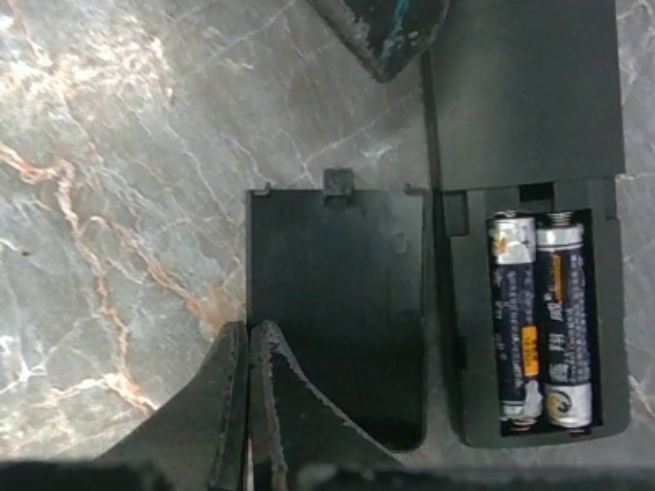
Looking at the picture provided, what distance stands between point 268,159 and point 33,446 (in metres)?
0.084

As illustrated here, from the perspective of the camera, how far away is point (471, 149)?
0.470ft

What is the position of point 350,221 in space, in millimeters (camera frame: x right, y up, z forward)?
(4, 5, 150)

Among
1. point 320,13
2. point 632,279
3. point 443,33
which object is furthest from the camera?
point 632,279

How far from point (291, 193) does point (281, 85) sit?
2.3 cm

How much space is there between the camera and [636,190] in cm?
16.0

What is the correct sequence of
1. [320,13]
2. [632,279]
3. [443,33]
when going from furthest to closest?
[632,279] → [443,33] → [320,13]

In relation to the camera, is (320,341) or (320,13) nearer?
(320,13)

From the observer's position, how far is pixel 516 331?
148mm

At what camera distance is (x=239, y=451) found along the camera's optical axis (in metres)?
0.083

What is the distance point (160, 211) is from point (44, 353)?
4.1 cm

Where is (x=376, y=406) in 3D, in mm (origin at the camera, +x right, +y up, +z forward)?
(10, -34, 150)

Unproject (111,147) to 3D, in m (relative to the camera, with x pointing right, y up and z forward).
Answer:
(-0.047, 0.021, 0.150)

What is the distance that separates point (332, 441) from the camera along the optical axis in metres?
0.085

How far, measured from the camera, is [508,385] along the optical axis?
0.149 metres

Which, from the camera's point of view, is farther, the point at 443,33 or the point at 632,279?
the point at 632,279

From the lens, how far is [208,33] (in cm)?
15.0

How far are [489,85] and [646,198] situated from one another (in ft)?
0.154

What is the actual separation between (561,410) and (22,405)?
0.384 feet

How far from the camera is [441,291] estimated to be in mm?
154

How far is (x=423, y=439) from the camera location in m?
0.154

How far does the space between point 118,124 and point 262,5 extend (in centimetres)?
4.0
